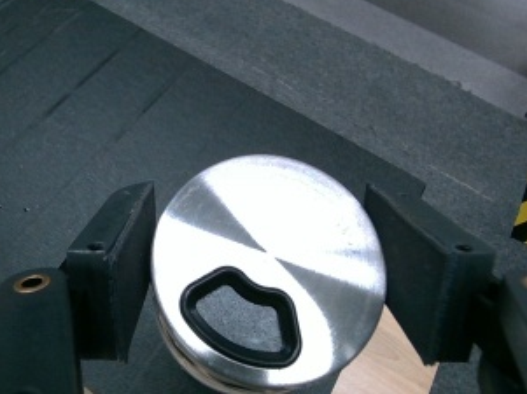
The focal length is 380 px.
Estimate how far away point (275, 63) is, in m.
1.631
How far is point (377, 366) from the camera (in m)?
0.438
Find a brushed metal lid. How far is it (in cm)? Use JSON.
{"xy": [268, 256], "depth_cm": 8.7}
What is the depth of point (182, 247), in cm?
8.7
